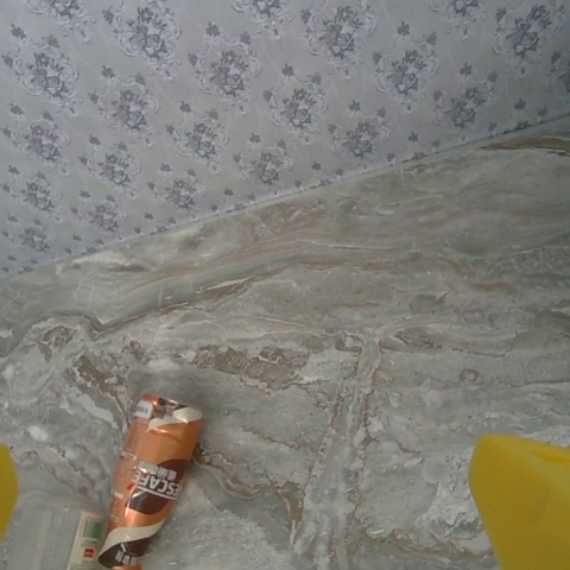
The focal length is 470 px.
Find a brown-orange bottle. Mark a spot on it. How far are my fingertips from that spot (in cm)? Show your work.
Where the fingertips would meet: pixel (243, 461), depth ≈ 9.3 cm
Brown-orange bottle: pixel (151, 480), depth ≈ 36.8 cm
Ahead = object depth − fingertip depth = 36.8 − 9.3 = 27.5 cm
Right of the fingertips ≈ -7.0 cm
Down from the fingertips ≈ 12.0 cm
Total distance = √(ahead² + right² + down²) = √(27.5² + (-7.0)² + 12.0²) = 30.8 cm
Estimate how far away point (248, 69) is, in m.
0.474
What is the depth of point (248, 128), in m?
0.527
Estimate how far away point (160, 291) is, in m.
0.561
